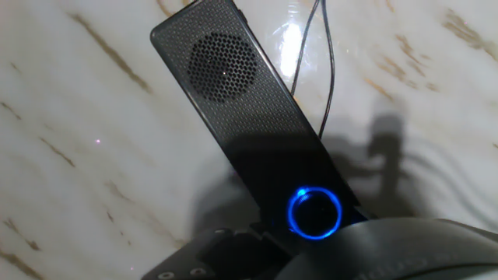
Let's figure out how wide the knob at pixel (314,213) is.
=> approximately 3.5 centimeters
